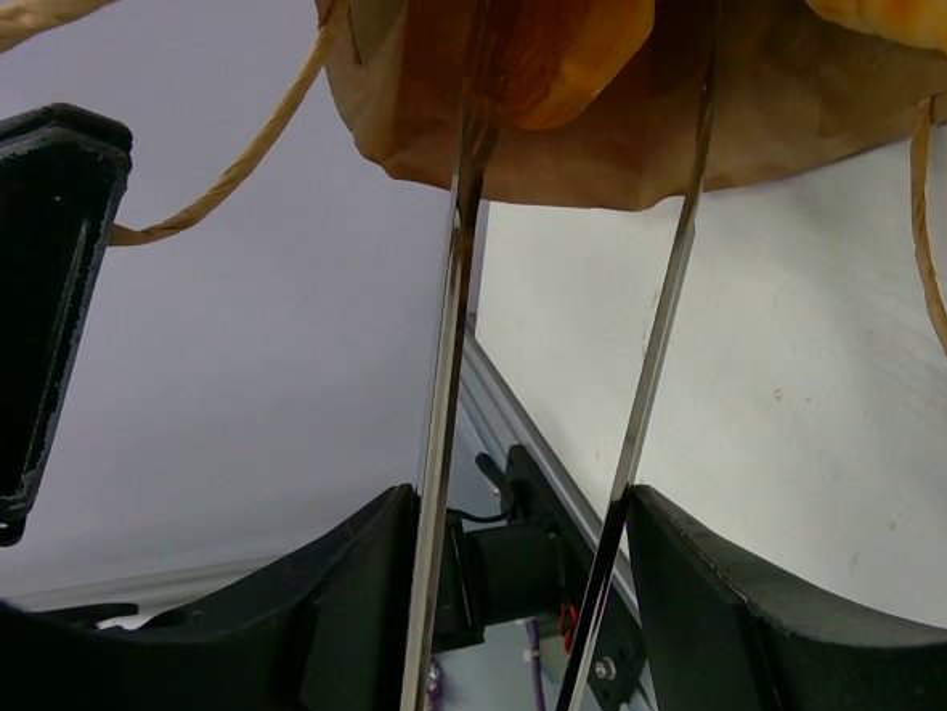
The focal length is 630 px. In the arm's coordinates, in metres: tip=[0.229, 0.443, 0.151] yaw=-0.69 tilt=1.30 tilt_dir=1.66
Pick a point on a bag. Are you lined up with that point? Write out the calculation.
Bag: at (814, 92)
Where the gripper would land, going straight down: (925, 433)
Error right in the image ≈ -0.034 m
Error up in the image ≈ 0.112 m
Image right, in the arm's axes = (cos(yaw), sin(yaw)) = (cos(-0.69), sin(-0.69)) = (0.771, -0.637)
Image up, in the arm's axes = (-sin(yaw), cos(yaw)) = (0.637, 0.771)
Move = error right × image right + error up × image up = -0.034 × (0.771, -0.637) + 0.112 × (0.637, 0.771) = (0.045, 0.108) m
New position = tip + move = (0.229, 0.443) + (0.045, 0.108) = (0.274, 0.551) m
Distance to move = √(0.045² + 0.108²) = 0.117 m
Lined up (within 0.02 m)? 0.117 ≥ 0.02, so no
